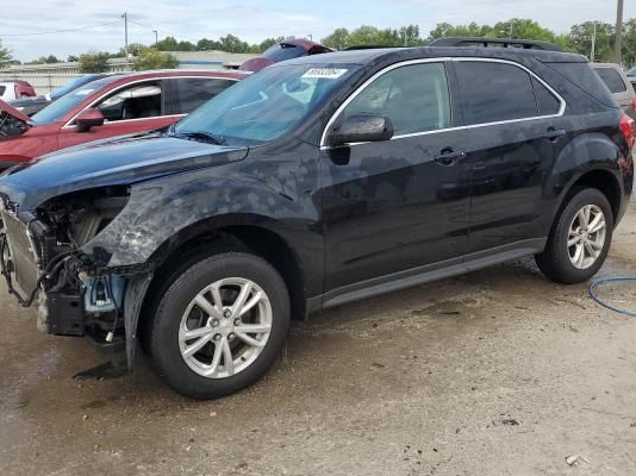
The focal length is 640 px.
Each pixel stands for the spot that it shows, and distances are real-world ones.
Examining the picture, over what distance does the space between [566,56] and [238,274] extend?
3.32m

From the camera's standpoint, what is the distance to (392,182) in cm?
384

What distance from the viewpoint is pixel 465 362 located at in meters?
3.85

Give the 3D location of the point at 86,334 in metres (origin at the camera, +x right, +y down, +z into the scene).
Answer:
(-1.14, 0.48, 3.16)

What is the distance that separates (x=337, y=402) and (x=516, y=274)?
2.70m

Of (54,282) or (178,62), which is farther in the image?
(178,62)

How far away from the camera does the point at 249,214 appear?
330 cm

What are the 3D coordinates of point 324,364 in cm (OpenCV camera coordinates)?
(4, 75, 384)

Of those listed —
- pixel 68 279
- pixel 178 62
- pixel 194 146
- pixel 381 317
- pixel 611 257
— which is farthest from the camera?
pixel 178 62

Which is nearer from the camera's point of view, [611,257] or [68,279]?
[68,279]

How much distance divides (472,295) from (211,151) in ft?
8.20

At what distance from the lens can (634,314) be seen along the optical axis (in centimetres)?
458

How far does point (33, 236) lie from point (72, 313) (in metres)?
0.45

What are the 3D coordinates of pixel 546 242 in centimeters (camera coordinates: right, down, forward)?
(171, 3, 488)

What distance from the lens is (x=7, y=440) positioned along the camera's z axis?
304cm

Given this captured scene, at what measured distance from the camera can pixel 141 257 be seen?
2.99 m

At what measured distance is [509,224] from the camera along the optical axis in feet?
14.9

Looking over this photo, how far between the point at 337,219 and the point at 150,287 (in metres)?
1.10

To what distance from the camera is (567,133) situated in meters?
4.76

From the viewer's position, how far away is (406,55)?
161 inches

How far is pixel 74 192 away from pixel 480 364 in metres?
2.46

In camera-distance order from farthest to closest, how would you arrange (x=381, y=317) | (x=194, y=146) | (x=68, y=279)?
1. (x=381, y=317)
2. (x=194, y=146)
3. (x=68, y=279)

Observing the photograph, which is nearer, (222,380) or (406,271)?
(222,380)
